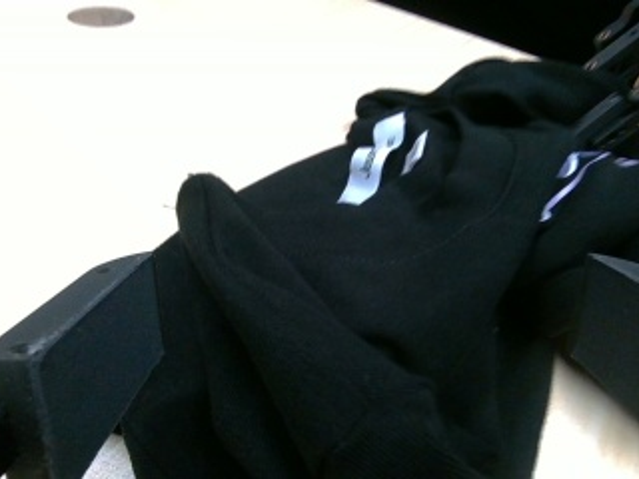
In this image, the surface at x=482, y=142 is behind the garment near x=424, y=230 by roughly 0.034 meters.
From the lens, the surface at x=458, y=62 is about 0.366 meters away.
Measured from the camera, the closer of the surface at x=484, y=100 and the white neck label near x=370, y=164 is the white neck label near x=370, y=164.
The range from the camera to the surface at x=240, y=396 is 0.089 meters.
